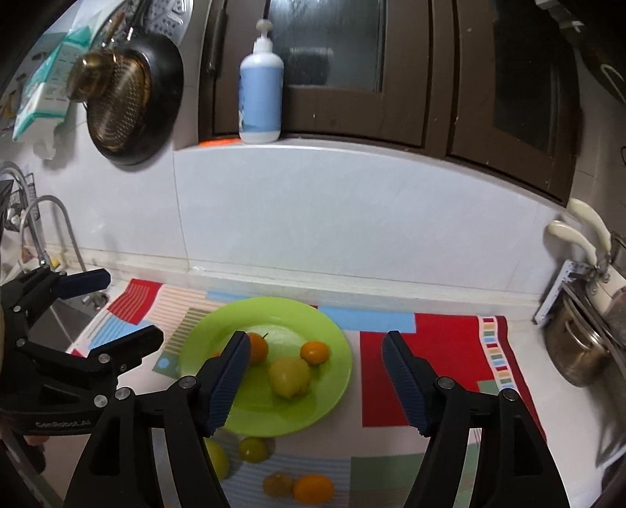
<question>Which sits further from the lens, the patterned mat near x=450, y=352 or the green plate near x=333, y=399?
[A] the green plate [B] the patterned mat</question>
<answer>[B] the patterned mat</answer>
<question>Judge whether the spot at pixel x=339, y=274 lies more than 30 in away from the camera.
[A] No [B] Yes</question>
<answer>[A] No</answer>
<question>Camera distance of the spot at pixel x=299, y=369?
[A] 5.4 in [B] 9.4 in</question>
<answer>[B] 9.4 in</answer>
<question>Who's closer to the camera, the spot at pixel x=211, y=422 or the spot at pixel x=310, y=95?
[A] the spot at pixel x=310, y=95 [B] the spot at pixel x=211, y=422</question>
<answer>[B] the spot at pixel x=211, y=422</answer>
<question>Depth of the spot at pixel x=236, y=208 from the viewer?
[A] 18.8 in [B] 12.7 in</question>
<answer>[B] 12.7 in</answer>
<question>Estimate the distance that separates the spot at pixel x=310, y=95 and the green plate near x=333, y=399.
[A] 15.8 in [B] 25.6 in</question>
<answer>[A] 15.8 in</answer>
